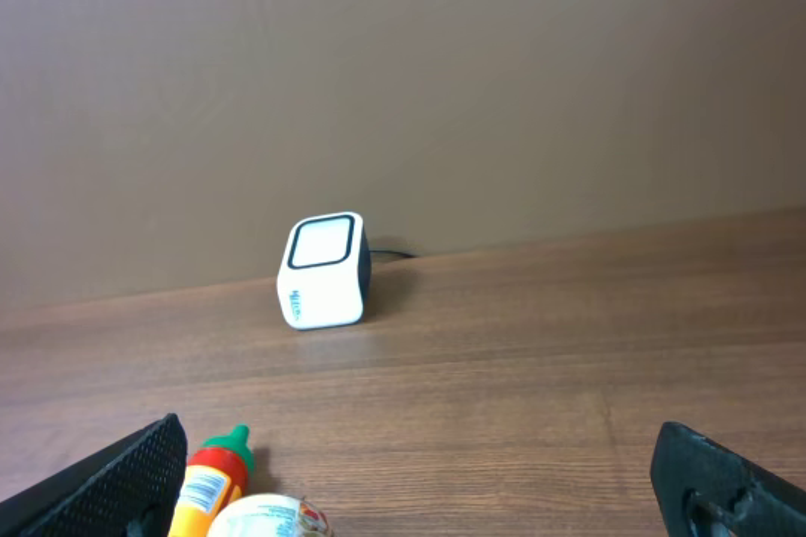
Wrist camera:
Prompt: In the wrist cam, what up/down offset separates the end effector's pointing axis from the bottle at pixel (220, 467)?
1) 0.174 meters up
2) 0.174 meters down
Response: 2

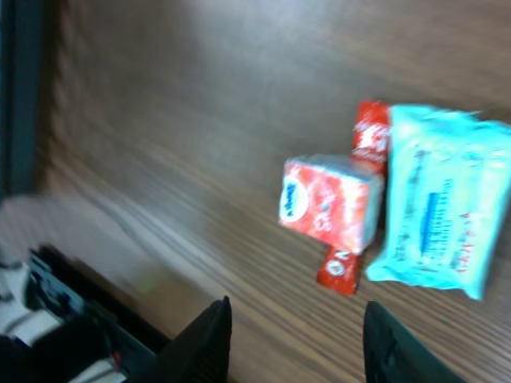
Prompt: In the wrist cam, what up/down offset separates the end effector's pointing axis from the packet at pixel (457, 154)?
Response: 0.003 meters up

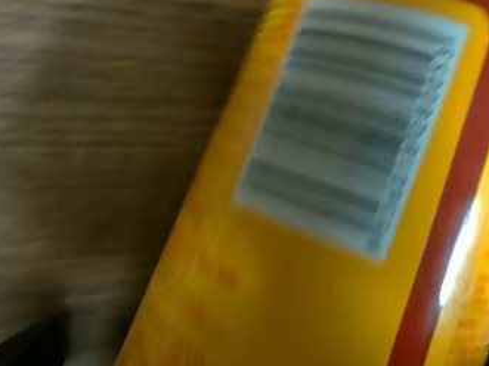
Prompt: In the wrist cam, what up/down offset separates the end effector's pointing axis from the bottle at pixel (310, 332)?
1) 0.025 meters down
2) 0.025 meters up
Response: 2

